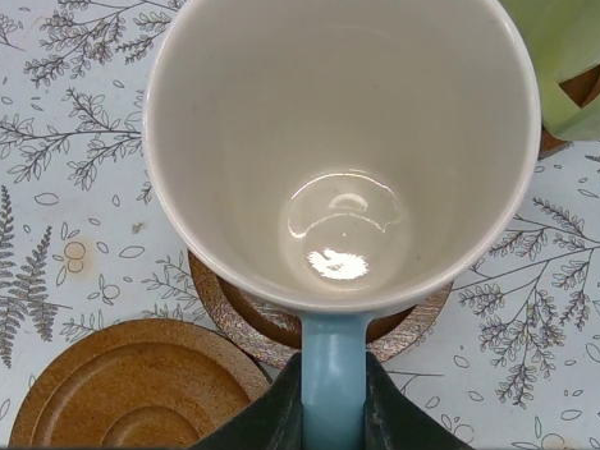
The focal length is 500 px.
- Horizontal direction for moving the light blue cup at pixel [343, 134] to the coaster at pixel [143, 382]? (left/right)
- left
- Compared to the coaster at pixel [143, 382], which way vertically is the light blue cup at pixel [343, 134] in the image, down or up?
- up
